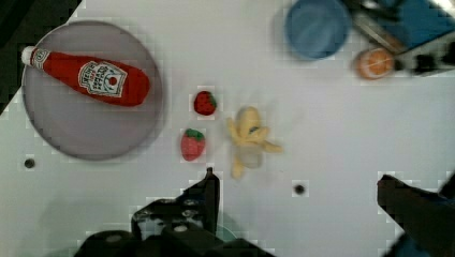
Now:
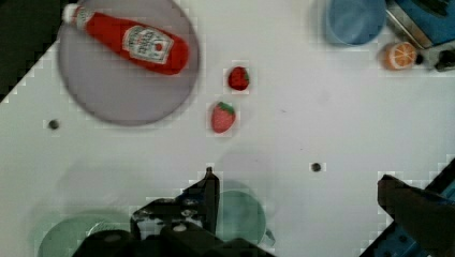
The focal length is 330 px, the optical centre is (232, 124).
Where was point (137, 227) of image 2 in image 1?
on the gripper
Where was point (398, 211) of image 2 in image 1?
on the gripper
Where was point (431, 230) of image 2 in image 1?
on the gripper
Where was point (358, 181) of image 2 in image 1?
[405, 147]
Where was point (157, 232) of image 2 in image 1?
on the gripper
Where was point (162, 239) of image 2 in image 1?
on the gripper
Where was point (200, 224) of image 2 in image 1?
on the gripper
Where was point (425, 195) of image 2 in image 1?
on the gripper
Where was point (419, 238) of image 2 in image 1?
on the gripper
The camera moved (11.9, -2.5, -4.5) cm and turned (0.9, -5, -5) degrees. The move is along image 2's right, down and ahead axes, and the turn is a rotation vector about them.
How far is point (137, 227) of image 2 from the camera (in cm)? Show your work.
In image 1: it moves with the camera, so can't triangulate
Depth ≈ 10.7 cm
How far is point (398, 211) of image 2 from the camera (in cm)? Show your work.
In image 1: it moves with the camera, so can't triangulate
Depth ≈ 14.9 cm
